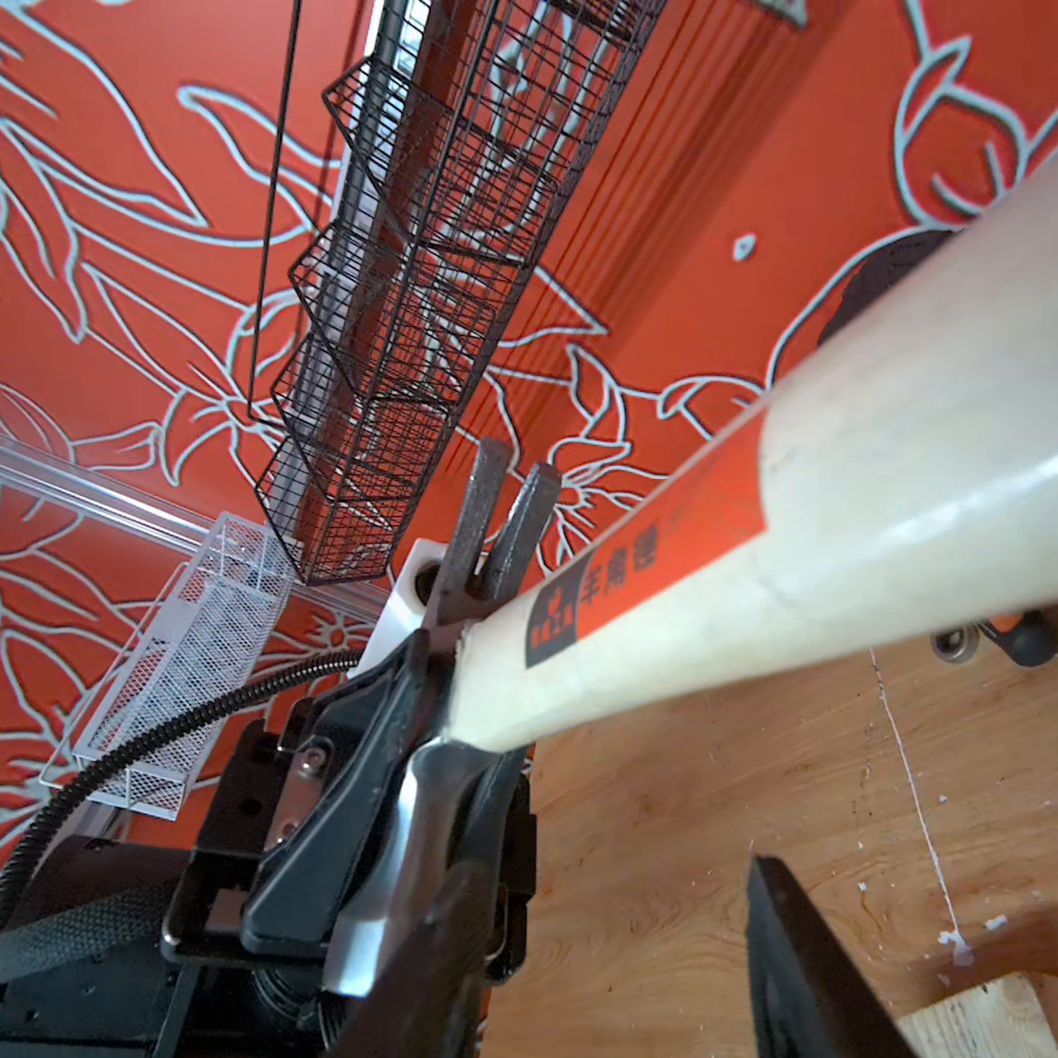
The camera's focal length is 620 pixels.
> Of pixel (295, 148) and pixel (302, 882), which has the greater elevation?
pixel (295, 148)
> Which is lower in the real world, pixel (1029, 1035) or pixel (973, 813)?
pixel (973, 813)
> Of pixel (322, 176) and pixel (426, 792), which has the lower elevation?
pixel (426, 792)
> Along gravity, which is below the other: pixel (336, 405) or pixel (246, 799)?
pixel (246, 799)
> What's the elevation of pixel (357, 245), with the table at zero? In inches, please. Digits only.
14.9
